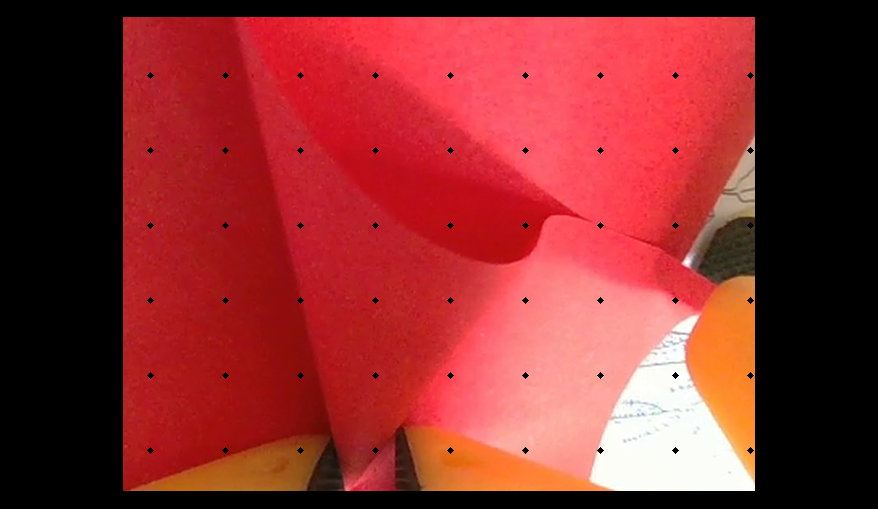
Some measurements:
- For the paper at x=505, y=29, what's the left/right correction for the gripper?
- right 1.6 cm
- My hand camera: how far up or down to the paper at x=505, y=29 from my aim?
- up 6.0 cm
